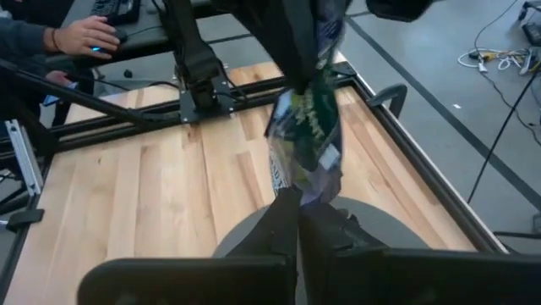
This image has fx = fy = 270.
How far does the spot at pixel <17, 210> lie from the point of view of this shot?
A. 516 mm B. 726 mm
A
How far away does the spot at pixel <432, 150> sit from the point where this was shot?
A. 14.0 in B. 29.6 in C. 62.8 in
C
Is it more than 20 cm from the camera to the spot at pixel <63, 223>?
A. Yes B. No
A
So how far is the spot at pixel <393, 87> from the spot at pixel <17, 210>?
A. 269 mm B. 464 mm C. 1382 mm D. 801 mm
D
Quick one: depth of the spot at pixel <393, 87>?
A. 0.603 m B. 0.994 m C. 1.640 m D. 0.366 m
A
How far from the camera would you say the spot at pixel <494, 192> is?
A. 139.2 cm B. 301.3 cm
A
